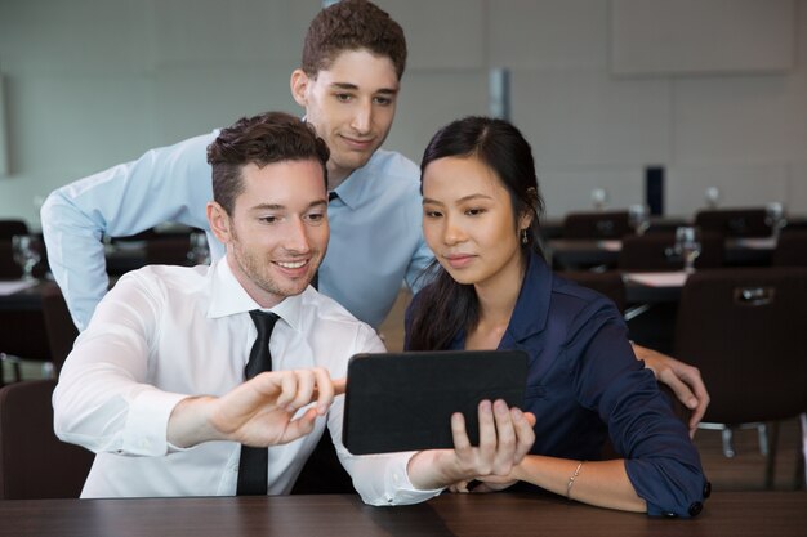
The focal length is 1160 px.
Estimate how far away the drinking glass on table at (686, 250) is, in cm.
462.1
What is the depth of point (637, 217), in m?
6.363
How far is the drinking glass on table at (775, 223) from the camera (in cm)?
655.5
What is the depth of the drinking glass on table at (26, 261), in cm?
469.9
